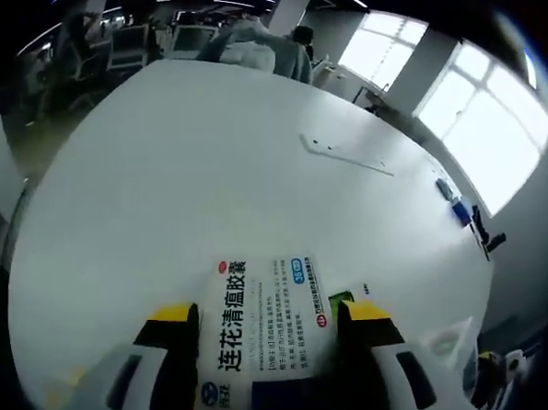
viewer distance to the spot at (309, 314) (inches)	3.7
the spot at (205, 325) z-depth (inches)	3.4
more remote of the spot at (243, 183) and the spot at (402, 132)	spot at (402, 132)
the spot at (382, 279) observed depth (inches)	8.5
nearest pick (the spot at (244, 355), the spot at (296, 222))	spot at (244, 355)
